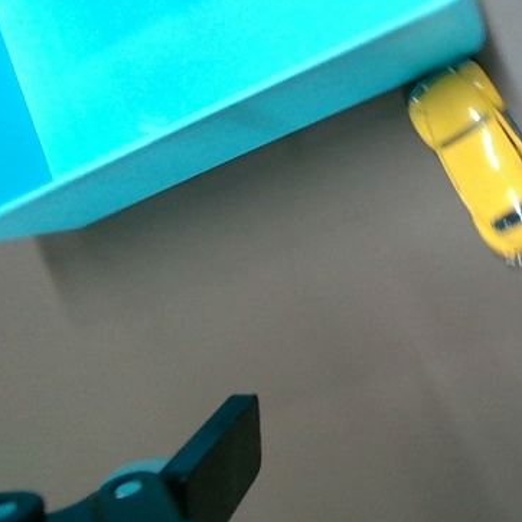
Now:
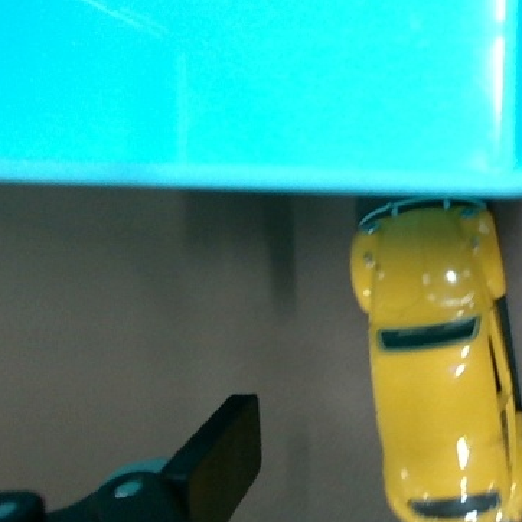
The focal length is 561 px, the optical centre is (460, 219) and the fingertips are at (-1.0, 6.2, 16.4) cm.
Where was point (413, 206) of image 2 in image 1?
[434, 80]
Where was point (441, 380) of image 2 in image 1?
[478, 154]
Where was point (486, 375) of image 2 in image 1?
[503, 138]
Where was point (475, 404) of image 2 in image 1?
[502, 150]
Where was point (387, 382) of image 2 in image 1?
[453, 163]
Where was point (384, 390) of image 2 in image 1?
[453, 168]
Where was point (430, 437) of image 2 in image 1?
[485, 173]
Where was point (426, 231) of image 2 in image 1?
[445, 85]
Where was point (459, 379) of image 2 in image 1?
[487, 150]
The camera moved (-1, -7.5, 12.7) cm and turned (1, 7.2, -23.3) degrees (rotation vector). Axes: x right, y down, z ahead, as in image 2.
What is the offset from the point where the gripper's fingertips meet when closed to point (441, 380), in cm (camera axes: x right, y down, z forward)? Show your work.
Match in image 1: (478, 154)
Lens distortion: small
Corrected for the turn = (478, 154) rotated by (-1, -7.2, 23.3) degrees = (432, 162)
Parallax in y = 162 - 380 = -218 px
Pixels from centre = 162 - 219 = -57 px
Depth = (focal length · move down - pixels from centre · move ahead) / parallax = (561 · (-7.5) - (-57) · 12.7) / (-218) = (-4207.5 - (-723.9)) / (-218) = -3483.6 / (-218) = 16.0 cm
Right of the camera = (x - centre x) · depth / focal length = (441 - 460) · 16.0 / 561 = -0.5 cm
Down from the camera = (y - centre y) · depth / focal length = (380 - 219) · 16.0 / 561 = 4.6 cm
Offset = (right, down, depth) - fingertips = (-0.5, 4.6, 16.0) - (-1.0, 6.2, 16.4) = (0.5, -1.6, -0.4) cm
Would closing now pinch that exact spot? maybe
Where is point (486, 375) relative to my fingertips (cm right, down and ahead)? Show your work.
Match in image 1: (503, 138)
Lens distortion: small
Corrected for the turn = (503, 138) rotated by (-1, -7.2, 23.3) degrees = (461, 157)
Parallax in y = 157 - 375 = -218 px
Pixels from centre = 157 - 219 = -62 px
Depth = (focal length · move down - pixels from centre · move ahead) / parallax = (561 · (-7.5) - (-62) · 12.7) / (-218) = (-4207.5 - (-787.4)) / (-218) = -3420.1 / (-218) = 15.7 cm
Right of the camera = (x - centre x) · depth / focal length = (486 - 460) · 15.7 / 561 = 0.7 cm
Down from the camera = (y - centre y) · depth / focal length = (375 - 219) · 15.7 / 561 = 4.4 cm
Offset = (right, down, depth) - fingertips = (0.7, 4.4, 15.7) - (-1.0, 6.2, 16.4) = (1.7, -1.8, -0.7) cm
Would closing now pinch that exact spot? no
